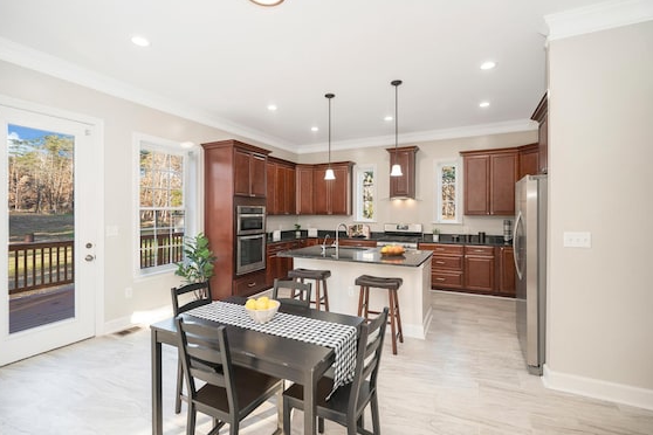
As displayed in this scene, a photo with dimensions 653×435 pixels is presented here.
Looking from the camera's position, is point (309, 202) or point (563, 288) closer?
point (563, 288)

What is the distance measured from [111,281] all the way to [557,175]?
467 cm

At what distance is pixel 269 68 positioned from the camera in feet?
11.7

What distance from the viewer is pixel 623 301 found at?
8.21 ft

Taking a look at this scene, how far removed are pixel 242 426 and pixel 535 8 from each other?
12.2 feet

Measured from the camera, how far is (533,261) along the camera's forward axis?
293 cm

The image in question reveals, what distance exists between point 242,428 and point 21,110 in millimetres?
3479

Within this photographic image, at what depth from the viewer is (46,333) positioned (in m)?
3.21

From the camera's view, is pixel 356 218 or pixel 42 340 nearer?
pixel 42 340

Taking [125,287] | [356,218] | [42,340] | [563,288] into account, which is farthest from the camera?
[356,218]

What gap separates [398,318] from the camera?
3.43m

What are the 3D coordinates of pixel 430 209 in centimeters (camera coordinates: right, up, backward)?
(201, 14, -636)

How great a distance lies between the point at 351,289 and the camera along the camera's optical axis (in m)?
4.15

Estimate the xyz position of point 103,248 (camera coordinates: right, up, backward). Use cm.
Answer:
(-256, -36, -368)

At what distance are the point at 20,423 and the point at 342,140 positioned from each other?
20.5ft

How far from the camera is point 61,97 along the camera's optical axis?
11.0 feet

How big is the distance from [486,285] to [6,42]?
667cm

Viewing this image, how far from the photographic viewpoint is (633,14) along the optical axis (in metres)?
2.50

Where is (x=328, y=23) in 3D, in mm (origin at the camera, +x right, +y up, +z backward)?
(13, 1599, -2741)

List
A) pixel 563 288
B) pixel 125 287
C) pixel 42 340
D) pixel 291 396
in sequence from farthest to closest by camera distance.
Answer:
pixel 125 287, pixel 42 340, pixel 563 288, pixel 291 396

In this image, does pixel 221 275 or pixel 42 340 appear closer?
pixel 42 340

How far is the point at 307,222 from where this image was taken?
769 cm

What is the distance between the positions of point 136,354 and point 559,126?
435 cm
